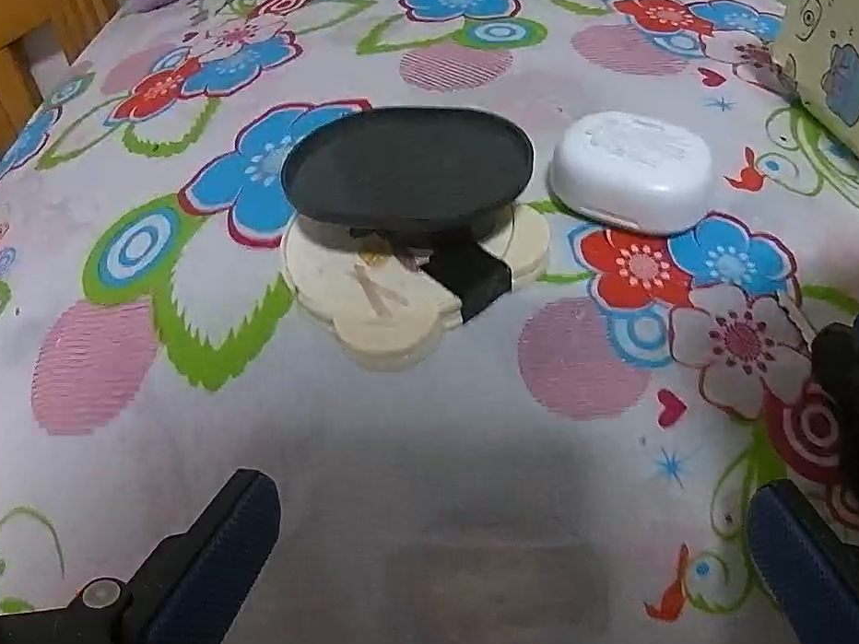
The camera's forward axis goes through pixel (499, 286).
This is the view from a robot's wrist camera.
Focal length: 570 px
> What translation vector, in centimetres, points from the camera to the black round lid? Axes: x forward, y left, z up.
15.4, 2.8, 4.1
